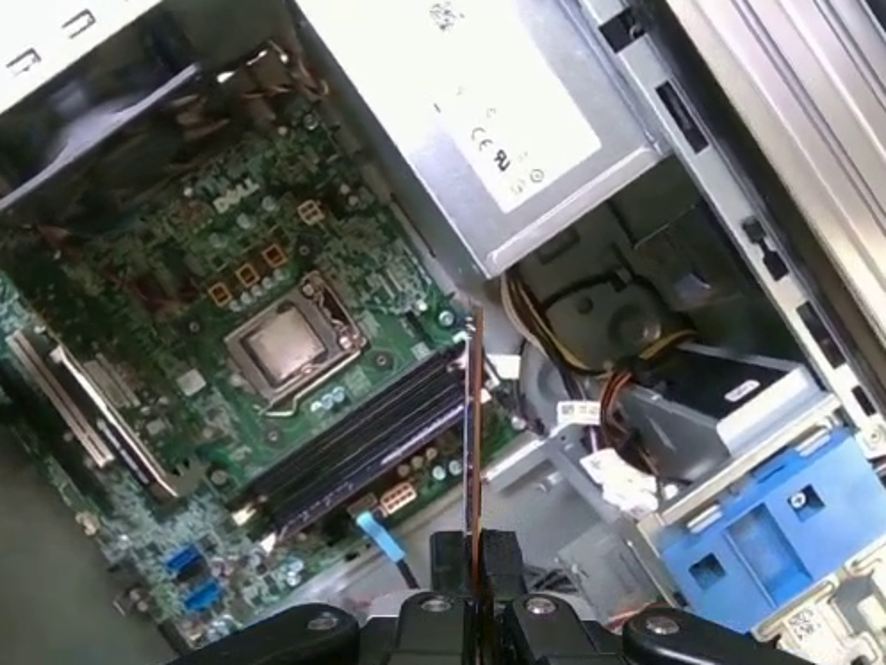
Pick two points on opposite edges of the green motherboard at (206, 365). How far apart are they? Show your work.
Physical size ≈ 24.4 cm
Opposite edges: (43, 473), (403, 235)
Size in pixels = √((403 − 43)² + (473 − 235)²) = 432 px
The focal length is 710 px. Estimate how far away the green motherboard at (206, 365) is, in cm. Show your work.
Distance = focal length × physical size ÷ size in pixels = 710 × 24.4 ÷ 432 = 40.1 cm
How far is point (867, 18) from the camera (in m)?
0.405
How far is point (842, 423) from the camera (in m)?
0.259
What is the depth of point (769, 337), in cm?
27.6
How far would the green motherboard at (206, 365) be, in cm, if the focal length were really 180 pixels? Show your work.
Distance = focal length × physical size ÷ size in pixels = 180 × 24.4 ÷ 432 = 10.2 cm
